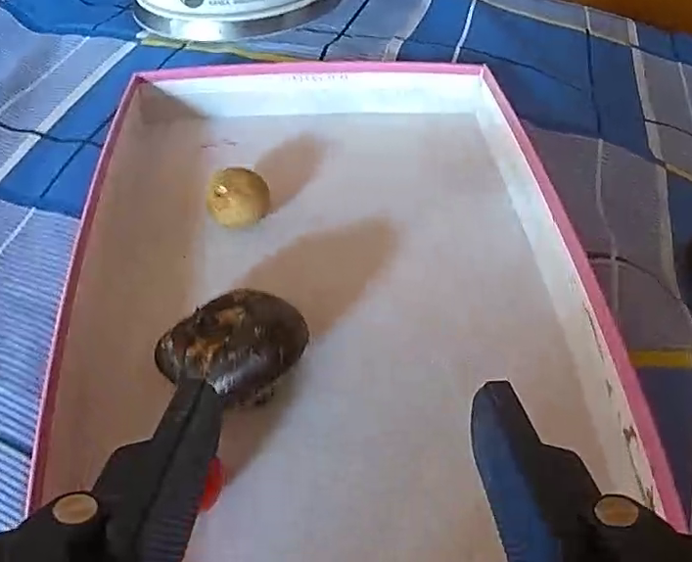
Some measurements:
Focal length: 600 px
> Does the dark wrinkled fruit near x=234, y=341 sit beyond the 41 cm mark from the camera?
no
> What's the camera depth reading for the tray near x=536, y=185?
approximately 24.8 cm
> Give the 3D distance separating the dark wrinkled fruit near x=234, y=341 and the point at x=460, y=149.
approximately 16.8 cm
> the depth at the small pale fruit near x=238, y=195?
approximately 24.7 cm
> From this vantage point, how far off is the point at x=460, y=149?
approximately 29.5 cm
